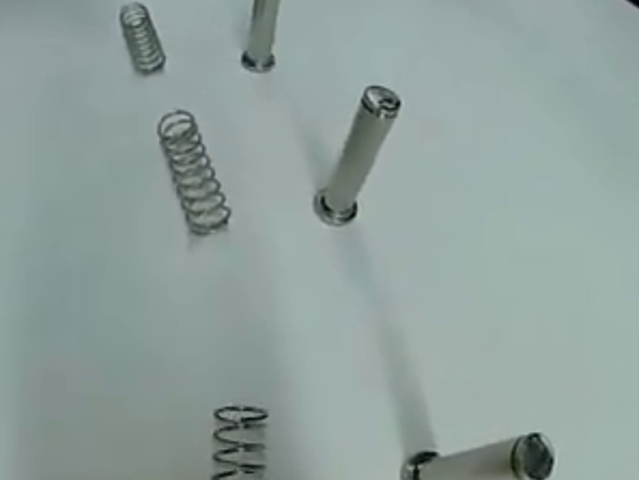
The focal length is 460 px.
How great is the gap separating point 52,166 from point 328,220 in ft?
0.382

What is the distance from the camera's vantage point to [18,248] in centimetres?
14.2

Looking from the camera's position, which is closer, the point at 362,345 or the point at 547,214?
the point at 362,345

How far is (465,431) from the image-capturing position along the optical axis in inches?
5.87

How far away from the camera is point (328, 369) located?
148 mm

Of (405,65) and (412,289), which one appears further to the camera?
(405,65)

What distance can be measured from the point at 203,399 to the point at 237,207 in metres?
0.076

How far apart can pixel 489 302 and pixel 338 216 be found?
73 mm

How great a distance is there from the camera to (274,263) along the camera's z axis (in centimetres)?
16.6

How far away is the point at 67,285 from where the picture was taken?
140 mm

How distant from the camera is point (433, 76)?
277mm

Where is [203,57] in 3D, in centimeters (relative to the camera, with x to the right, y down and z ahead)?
(-5.7, -10.2, 23.0)

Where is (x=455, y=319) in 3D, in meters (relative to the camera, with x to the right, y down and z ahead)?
(0.054, 0.029, 0.174)

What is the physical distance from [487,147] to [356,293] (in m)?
0.138

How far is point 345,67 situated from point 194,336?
0.598ft

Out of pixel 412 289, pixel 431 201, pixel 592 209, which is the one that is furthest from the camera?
pixel 592 209

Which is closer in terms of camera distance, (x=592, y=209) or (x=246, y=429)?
(x=246, y=429)

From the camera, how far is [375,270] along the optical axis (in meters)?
0.176

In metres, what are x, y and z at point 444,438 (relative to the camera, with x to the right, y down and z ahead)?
(0.046, 0.066, 0.145)

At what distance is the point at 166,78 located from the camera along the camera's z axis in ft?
0.698

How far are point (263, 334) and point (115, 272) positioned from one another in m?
0.056

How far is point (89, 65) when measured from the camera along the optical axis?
0.209m

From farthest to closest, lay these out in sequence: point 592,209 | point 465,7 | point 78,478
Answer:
point 465,7
point 592,209
point 78,478
